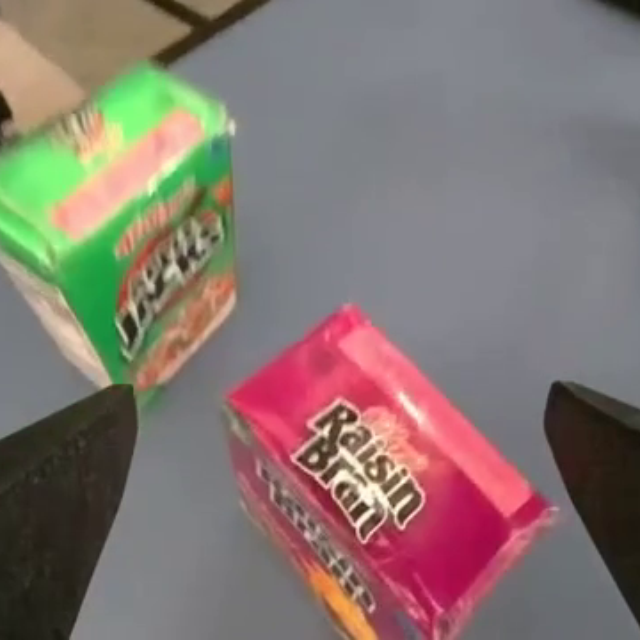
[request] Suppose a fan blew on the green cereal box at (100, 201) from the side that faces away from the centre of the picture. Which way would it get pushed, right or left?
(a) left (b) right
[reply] b
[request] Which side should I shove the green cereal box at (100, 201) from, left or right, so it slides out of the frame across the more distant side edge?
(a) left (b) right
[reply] a
